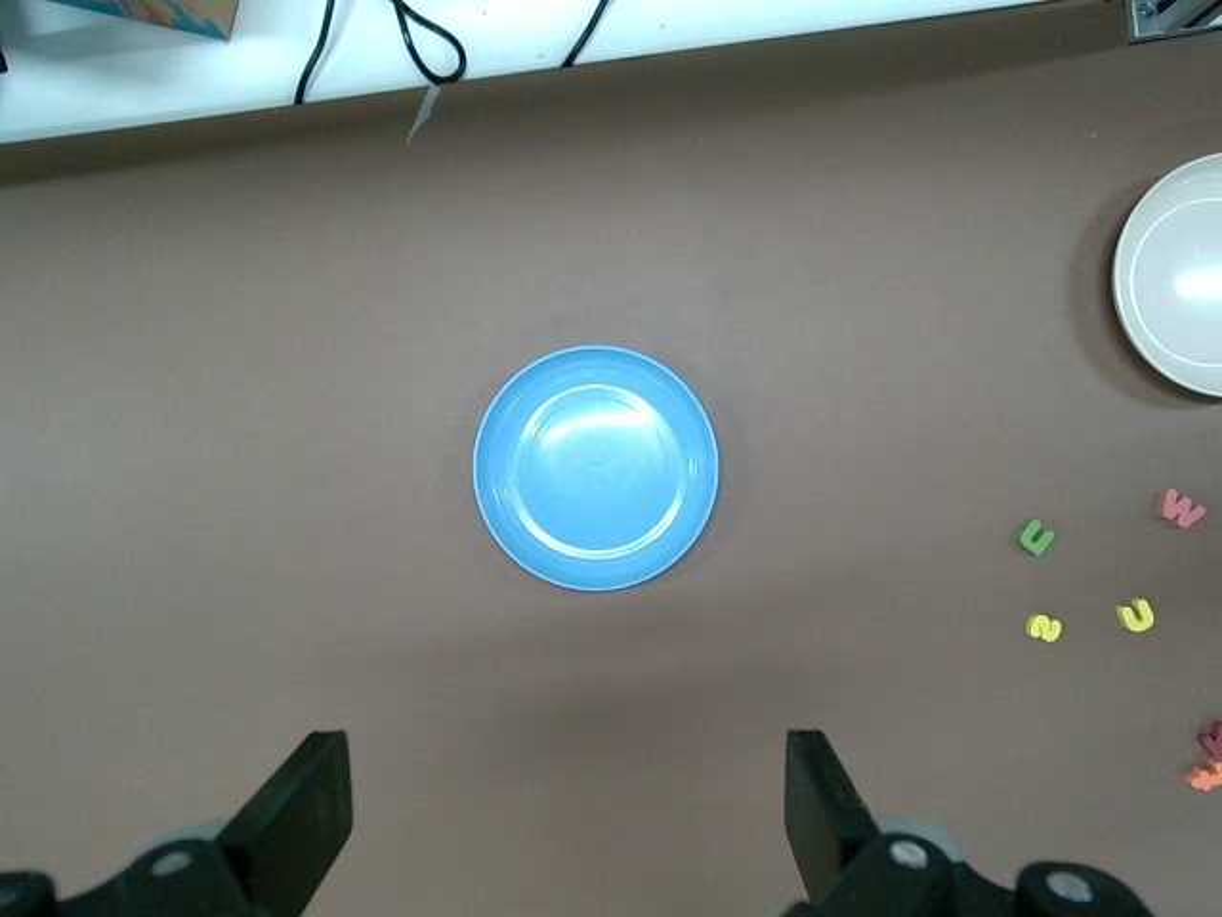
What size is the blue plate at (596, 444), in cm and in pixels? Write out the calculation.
True size ~ 19.6 cm
Edge pixels: (595, 346), (595, 589)
Apparent size = 589 - 346 = 243 px
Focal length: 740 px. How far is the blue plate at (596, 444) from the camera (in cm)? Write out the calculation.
Depth = focal length * true size / apparent size = 740 * 19.6 / 243 = 59.7 cm
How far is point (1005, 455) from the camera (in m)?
0.615
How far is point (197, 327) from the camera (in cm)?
61.8
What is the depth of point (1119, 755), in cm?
61.8
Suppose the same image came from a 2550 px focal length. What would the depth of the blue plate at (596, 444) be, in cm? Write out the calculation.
Depth = focal length * true size / apparent size = 2550 * 19.6 / 243 = 205.7 cm
